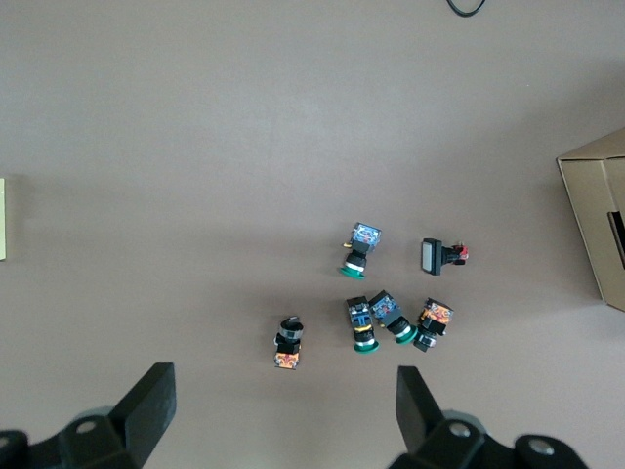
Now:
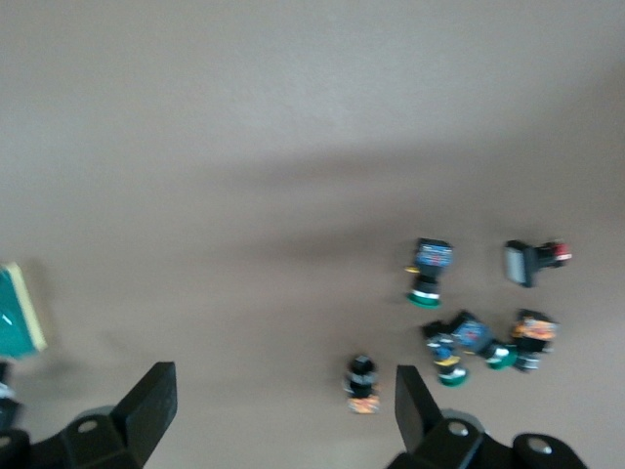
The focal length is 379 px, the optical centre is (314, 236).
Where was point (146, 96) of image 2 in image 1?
[162, 63]
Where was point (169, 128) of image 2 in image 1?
[174, 92]
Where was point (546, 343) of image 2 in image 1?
[442, 326]
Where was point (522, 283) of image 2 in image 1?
[430, 271]
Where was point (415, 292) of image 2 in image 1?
[346, 264]
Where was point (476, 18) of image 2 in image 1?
[422, 64]
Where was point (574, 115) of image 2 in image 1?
[482, 150]
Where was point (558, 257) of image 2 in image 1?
[459, 256]
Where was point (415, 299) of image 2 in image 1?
[345, 270]
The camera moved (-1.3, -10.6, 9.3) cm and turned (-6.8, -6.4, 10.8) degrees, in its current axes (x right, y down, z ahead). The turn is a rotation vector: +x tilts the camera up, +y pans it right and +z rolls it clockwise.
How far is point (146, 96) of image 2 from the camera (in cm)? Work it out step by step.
Same point in image 1: (162, 63)
Lens distortion: small
With the camera's turn undone = (162, 63) rotated by (6.8, 6.4, -10.8) degrees = (168, 44)
Disparity in y = 44 - 96 = -52 px
Pixels from centre = 44 - 236 = -192 px
Depth = (focal length × move down - pixels from centre × move ahead) / disparity = (379 × (-10.6) - (-192) × 9.3) / (-52) = (-4017.4 - (-1785.6)) / (-52) = -2231.8 / (-52) = 42.9 cm
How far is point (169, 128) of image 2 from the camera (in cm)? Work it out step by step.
Same point in image 1: (174, 92)
Lens distortion: small
With the camera's turn undone = (174, 92) rotated by (6.8, 6.4, -10.8) degrees = (186, 71)
Disparity in y = 71 - 128 = -57 px
Pixels from centre = 71 - 236 = -165 px
Depth = (focal length × move down - pixels from centre × move ahead) / disparity = (379 × (-10.6) - (-165) × 9.3) / (-57) = (-4017.4 - (-1534.5)) / (-57) = -2482.9 / (-57) = 43.6 cm
